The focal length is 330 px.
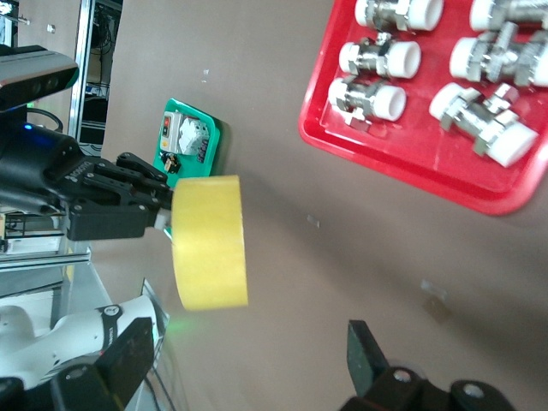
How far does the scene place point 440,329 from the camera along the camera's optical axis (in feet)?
1.333

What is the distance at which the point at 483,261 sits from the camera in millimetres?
373

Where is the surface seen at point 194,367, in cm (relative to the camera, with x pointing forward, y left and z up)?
(82.6, 20.4, -40.4)

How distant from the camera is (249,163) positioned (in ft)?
2.215

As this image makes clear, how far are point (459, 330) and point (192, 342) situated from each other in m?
0.648

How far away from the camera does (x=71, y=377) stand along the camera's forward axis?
10.3 centimetres

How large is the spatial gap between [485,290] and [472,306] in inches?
0.98

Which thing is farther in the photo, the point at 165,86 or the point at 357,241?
the point at 165,86

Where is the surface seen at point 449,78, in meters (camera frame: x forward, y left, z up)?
(0.397, -0.209, 0.155)

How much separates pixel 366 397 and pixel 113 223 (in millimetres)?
279

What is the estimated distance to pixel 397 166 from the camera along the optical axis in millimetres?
426

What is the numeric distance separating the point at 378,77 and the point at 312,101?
11.4cm

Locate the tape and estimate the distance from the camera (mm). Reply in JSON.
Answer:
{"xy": [210, 241], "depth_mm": 265}

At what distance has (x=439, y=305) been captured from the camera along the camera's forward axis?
0.407m

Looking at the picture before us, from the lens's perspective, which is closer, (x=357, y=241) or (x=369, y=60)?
(x=369, y=60)

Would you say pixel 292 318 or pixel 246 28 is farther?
pixel 246 28

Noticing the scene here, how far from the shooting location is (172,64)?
922 mm

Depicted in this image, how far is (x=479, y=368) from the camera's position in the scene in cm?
37.5
